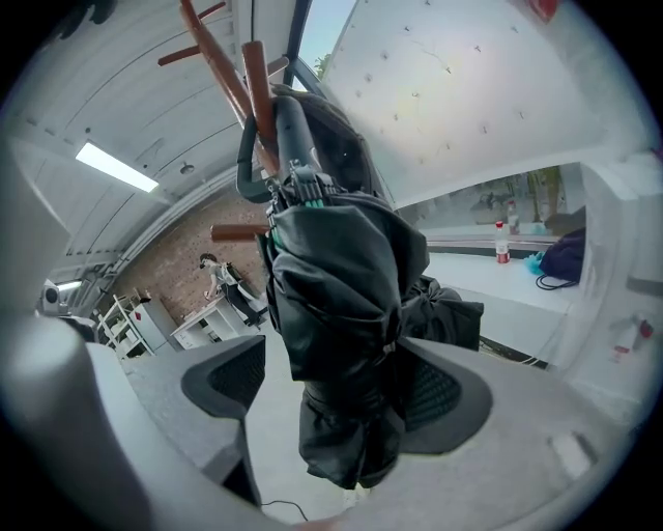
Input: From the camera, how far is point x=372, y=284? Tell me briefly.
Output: Looks like 0.08 m.
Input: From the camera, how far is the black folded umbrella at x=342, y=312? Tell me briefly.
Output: Looks like 0.08 m.
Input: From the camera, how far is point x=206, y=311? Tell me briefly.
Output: Looks like 2.18 m.
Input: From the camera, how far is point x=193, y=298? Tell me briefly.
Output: Looks like 2.36 m.
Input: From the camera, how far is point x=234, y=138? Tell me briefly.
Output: Looks like 1.84 m.
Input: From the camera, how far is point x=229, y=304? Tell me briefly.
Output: Looks like 2.25 m.
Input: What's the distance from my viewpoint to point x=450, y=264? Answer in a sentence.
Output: Its depth is about 0.76 m.
